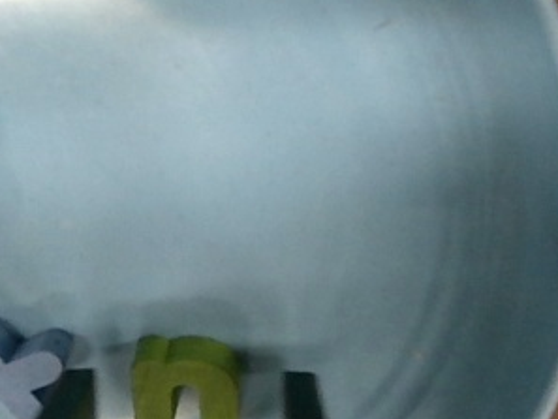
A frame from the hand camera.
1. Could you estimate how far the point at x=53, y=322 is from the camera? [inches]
That's 6.4 in.
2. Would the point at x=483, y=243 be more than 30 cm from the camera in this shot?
no
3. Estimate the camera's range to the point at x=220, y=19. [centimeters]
I'd say 13.5 cm.
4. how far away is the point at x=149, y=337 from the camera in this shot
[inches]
Its depth is about 6.4 in.
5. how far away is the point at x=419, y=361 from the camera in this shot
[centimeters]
Approximately 15.7 cm.
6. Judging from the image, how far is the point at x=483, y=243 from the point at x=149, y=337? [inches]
roughly 2.9 in
